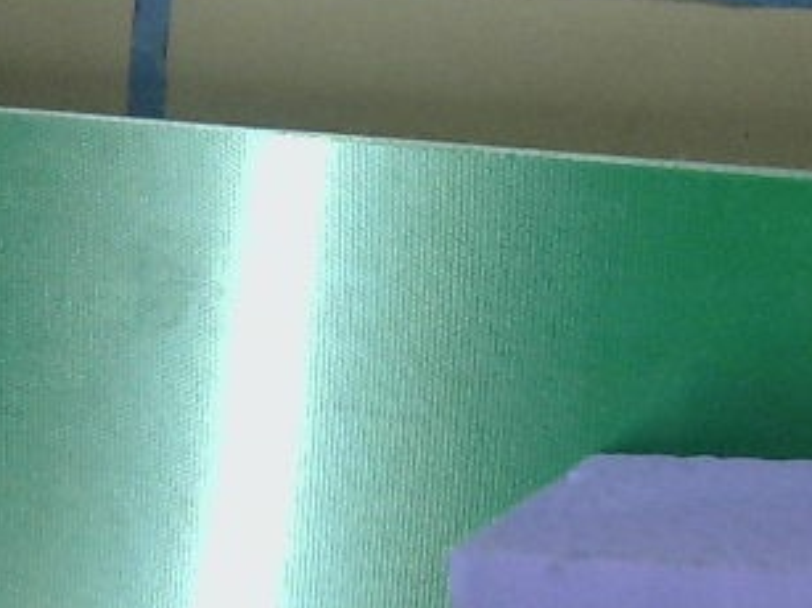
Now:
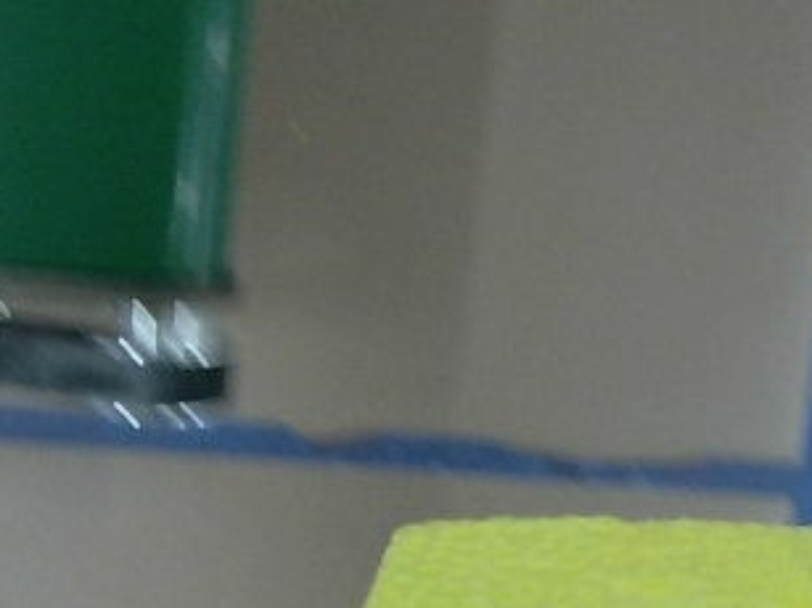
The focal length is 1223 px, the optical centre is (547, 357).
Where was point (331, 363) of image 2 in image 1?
out of view
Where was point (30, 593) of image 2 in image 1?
out of view
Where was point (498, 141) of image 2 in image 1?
out of view
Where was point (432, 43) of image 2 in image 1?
out of view
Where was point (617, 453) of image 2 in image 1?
out of view
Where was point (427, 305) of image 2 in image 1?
out of view
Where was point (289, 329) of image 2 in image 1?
out of view
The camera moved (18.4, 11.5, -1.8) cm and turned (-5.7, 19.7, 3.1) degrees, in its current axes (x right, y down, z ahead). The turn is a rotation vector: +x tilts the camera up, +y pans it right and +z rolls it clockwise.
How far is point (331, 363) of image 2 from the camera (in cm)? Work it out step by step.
Same point in image 1: out of view, so can't triangulate
Estimated depth ≈ 30.6 cm
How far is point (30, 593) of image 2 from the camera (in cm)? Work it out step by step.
Same point in image 1: out of view, so can't triangulate
Estimated depth ≈ 31.5 cm
